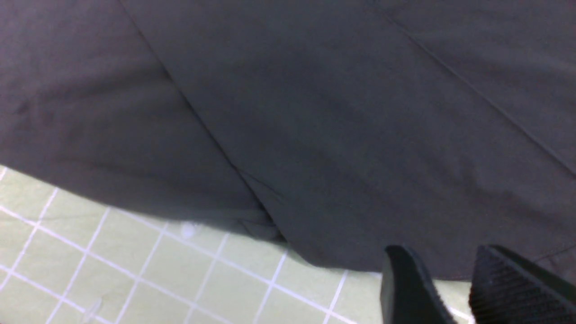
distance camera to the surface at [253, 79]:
34.3 cm
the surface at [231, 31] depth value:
35.0 cm
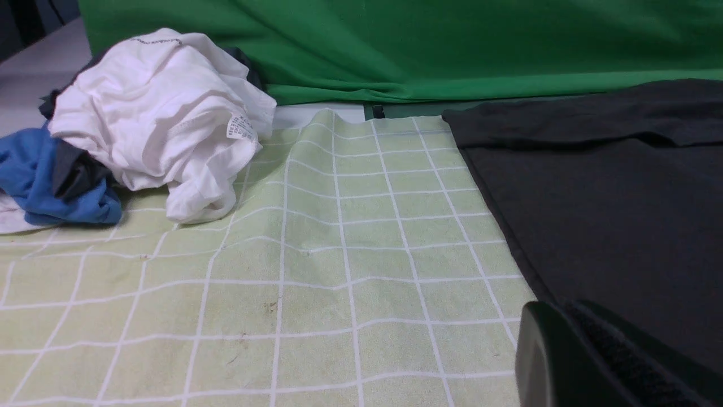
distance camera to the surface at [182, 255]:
37.3 cm
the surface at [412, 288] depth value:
34.5 cm
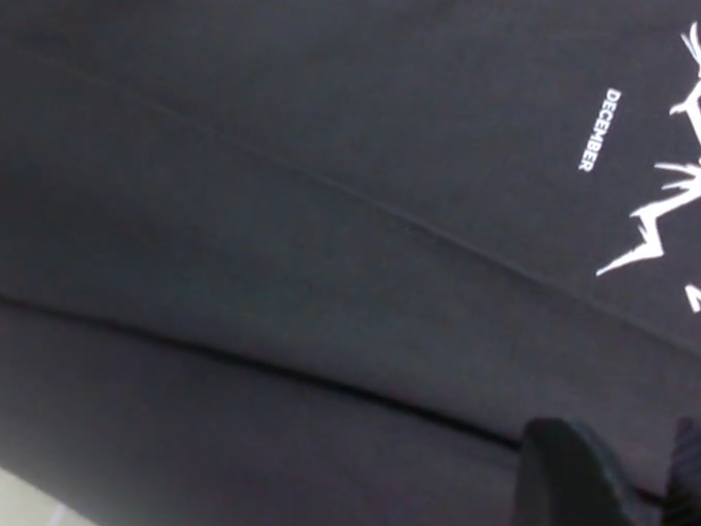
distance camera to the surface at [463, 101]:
33.0 cm
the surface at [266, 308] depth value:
32.0 cm
